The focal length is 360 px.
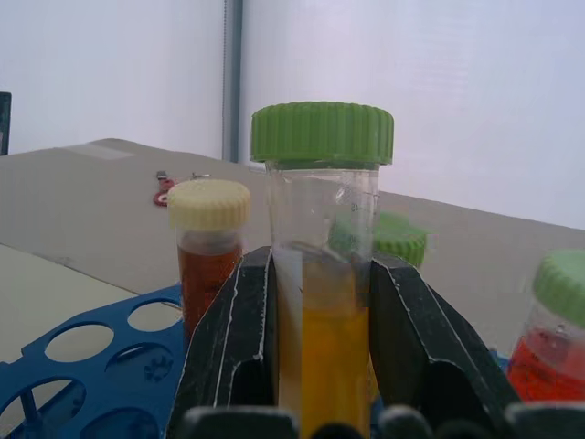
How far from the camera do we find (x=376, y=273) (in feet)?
0.271

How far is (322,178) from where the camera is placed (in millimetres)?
74

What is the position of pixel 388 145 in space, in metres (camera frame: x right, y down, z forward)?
(0.021, -0.016, 0.076)

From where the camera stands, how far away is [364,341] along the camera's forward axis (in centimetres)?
8.3

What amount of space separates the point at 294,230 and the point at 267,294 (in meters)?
0.015

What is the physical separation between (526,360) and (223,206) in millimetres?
124

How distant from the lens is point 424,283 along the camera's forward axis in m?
0.072

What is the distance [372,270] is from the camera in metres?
0.085

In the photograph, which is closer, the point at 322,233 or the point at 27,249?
the point at 322,233

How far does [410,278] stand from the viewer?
7.4 centimetres

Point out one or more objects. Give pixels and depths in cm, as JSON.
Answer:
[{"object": "yellow tube", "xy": [322, 266], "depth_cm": 7.8}]

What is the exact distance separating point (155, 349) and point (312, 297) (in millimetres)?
104

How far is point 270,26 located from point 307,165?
0.892 meters

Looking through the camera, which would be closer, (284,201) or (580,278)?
(284,201)

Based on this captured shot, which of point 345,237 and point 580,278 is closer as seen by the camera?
point 345,237

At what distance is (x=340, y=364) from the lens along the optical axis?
0.266 ft

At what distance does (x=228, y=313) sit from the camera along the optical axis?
0.064m

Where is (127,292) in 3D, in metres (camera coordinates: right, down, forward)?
(-0.122, 0.055, 0.272)
